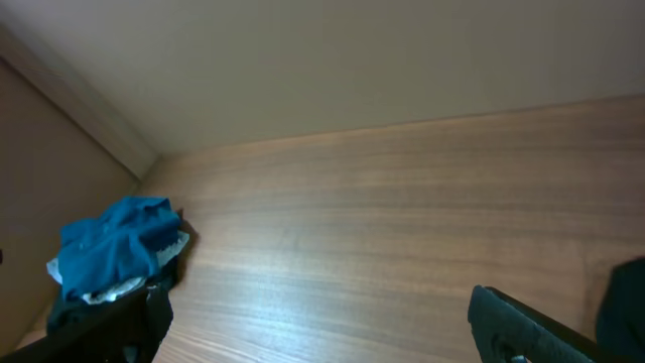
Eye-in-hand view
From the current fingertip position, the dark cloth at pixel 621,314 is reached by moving 33.1 cm to the right, 21.1 cm down and 19.5 cm forward.
